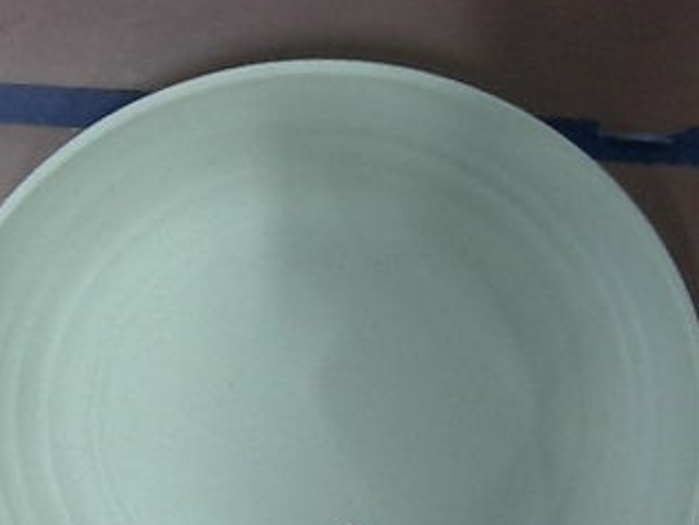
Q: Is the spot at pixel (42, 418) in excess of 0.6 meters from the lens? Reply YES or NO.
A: NO.
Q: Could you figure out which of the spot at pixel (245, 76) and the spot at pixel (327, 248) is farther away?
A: spot at pixel (327, 248)
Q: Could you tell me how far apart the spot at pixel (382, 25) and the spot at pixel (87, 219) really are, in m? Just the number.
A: 0.088
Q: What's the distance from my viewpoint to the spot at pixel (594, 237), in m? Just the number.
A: 0.253
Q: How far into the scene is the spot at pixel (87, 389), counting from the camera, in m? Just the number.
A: 0.269
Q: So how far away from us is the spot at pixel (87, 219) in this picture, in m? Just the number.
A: 0.252
